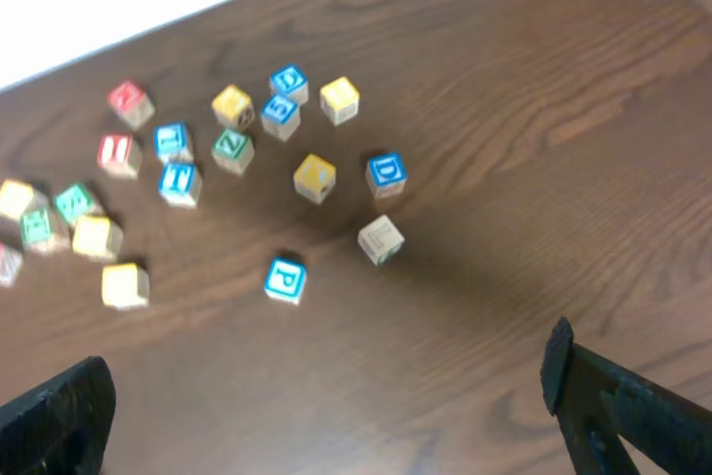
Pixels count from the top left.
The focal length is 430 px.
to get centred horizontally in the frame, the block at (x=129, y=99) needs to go right.
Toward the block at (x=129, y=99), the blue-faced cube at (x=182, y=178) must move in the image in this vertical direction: up.
